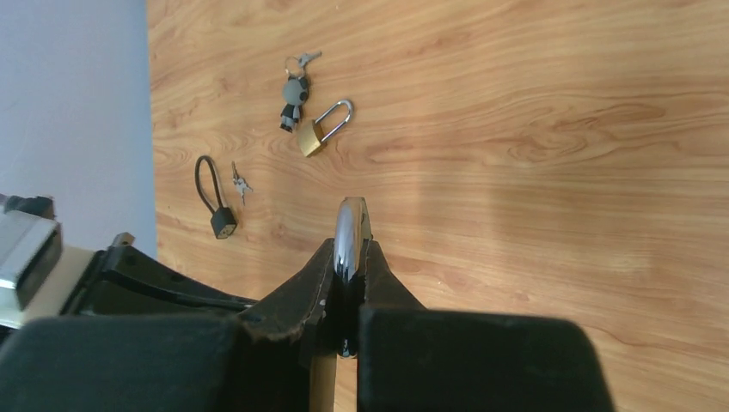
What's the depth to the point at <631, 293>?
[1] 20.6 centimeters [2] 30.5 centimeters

1

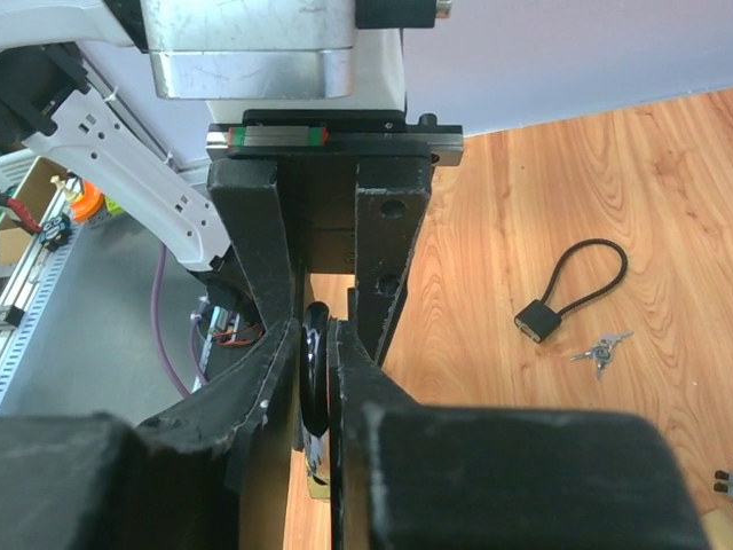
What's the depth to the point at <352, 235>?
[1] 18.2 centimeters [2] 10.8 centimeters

1

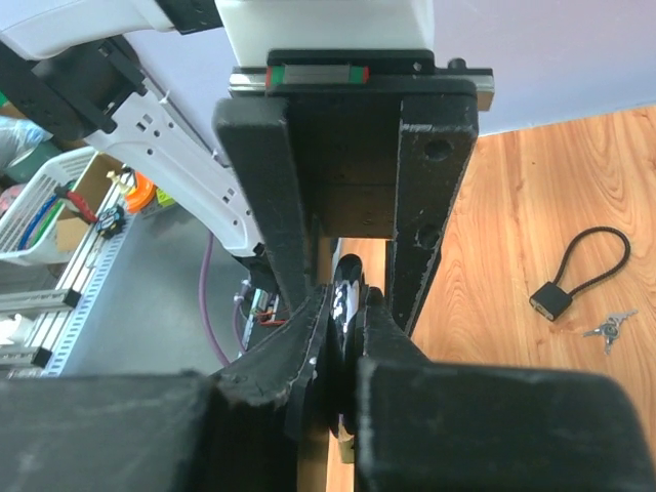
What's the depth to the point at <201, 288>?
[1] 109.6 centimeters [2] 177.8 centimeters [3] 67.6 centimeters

3

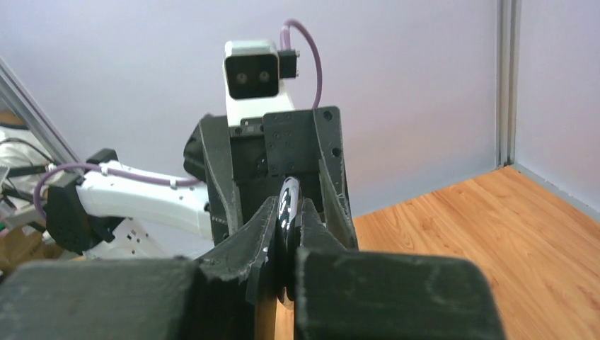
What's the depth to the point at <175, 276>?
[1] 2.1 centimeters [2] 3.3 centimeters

2

